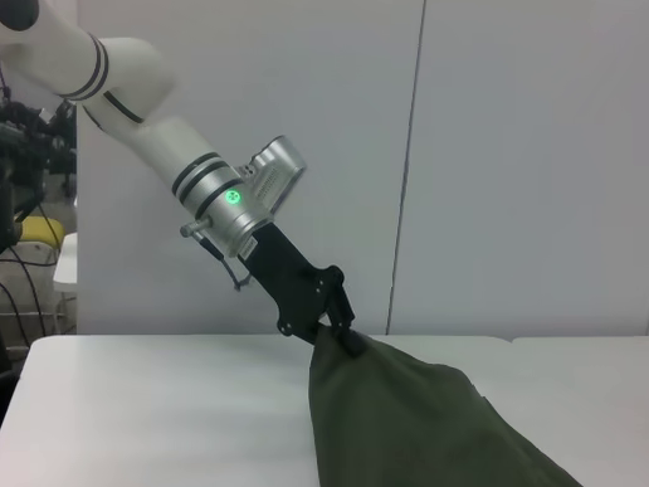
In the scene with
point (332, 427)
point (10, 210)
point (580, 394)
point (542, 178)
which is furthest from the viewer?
point (10, 210)

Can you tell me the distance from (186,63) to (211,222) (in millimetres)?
282

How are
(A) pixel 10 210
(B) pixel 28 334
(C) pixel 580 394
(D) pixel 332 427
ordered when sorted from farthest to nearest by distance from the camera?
(B) pixel 28 334 > (A) pixel 10 210 > (C) pixel 580 394 > (D) pixel 332 427

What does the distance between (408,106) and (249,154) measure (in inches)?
8.03

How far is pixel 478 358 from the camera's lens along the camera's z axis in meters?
0.939

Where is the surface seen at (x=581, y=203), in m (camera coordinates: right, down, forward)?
(0.343, -0.053, 1.027)

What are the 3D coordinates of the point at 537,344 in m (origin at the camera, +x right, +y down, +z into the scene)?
(0.282, 0.134, 1.011)

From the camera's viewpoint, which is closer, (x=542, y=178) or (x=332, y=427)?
(x=332, y=427)

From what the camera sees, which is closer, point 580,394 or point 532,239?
point 580,394

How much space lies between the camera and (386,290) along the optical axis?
1.007 metres

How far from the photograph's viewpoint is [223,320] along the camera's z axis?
0.979 meters

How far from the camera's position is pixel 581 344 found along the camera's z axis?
102.4 cm

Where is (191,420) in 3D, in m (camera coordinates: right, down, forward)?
(-0.125, 0.167, 0.712)

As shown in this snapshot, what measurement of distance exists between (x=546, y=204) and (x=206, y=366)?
0.496 metres

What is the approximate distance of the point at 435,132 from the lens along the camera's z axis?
96.4 cm

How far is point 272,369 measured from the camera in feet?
2.799

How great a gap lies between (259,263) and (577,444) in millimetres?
344

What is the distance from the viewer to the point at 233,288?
0.973 metres

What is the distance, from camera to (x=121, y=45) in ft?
2.128

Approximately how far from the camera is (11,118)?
1742mm

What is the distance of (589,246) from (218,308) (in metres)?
0.508

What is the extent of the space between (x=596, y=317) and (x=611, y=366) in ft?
0.472

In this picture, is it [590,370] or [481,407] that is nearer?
[481,407]
